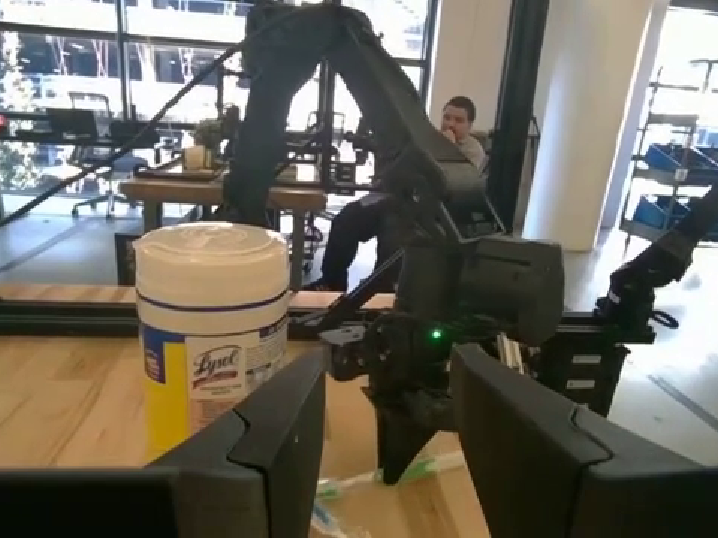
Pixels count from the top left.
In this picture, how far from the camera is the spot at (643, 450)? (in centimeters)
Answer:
6.3 centimeters
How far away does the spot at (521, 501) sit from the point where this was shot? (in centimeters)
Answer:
7.4 centimeters
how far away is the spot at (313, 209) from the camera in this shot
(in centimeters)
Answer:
194.0 centimeters
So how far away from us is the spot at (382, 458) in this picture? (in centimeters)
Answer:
43.1 centimeters
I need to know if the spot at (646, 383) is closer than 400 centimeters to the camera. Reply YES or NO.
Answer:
YES
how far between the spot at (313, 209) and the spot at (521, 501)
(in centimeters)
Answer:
189.7 centimeters
